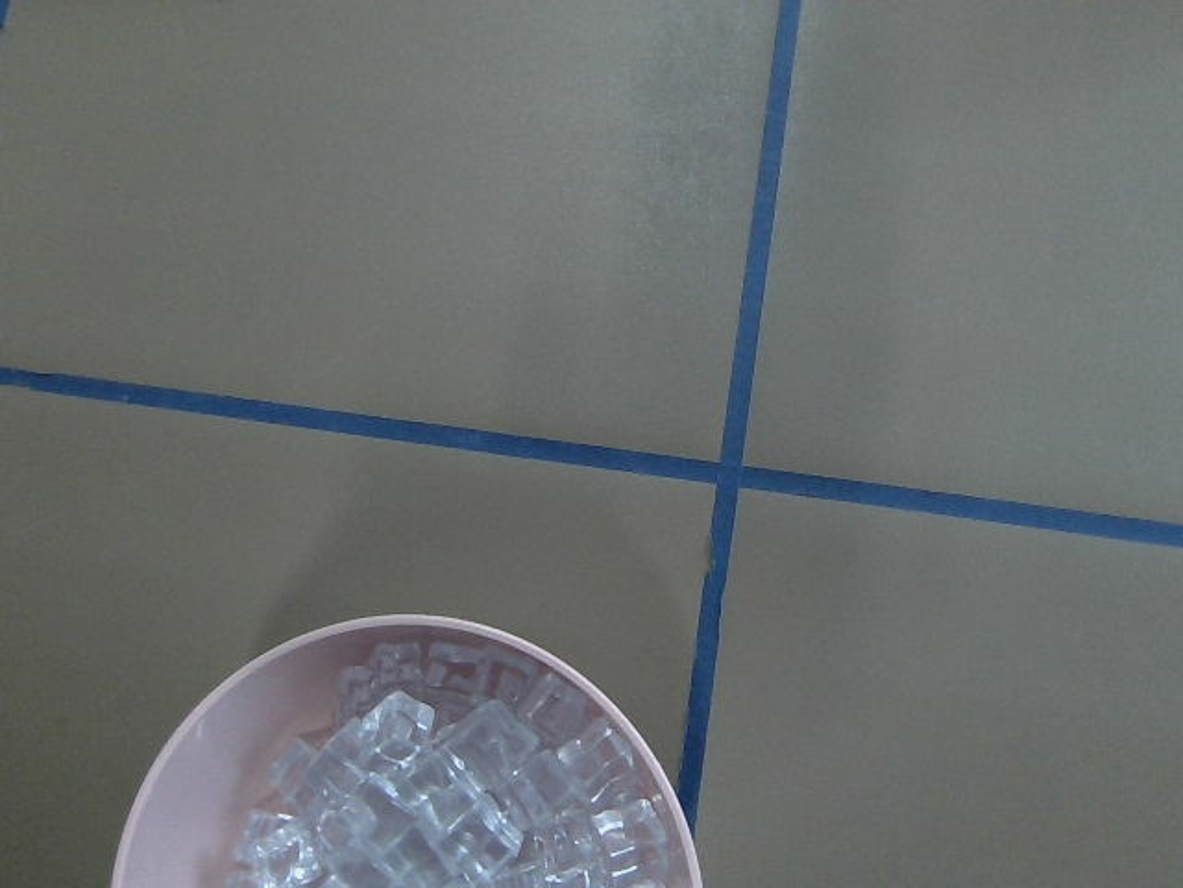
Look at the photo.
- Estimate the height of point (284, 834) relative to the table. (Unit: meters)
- around 0.053 m
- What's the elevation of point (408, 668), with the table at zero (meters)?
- around 0.051 m
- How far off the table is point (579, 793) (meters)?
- around 0.057 m
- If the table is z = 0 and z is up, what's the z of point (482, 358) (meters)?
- around 0.000 m
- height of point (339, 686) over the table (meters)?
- around 0.047 m
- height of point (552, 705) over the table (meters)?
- around 0.060 m
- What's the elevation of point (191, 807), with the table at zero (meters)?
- around 0.071 m
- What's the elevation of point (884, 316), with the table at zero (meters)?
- around 0.000 m
